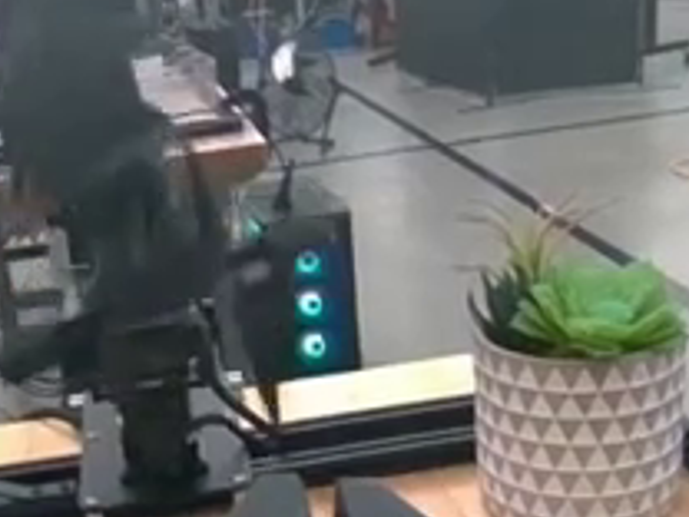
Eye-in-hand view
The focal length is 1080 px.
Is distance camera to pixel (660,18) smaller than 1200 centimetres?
yes
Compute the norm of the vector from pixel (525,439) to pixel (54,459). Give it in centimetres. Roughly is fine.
Approximately 36 centimetres.
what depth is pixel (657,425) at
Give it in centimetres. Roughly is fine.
Close to 68 centimetres.
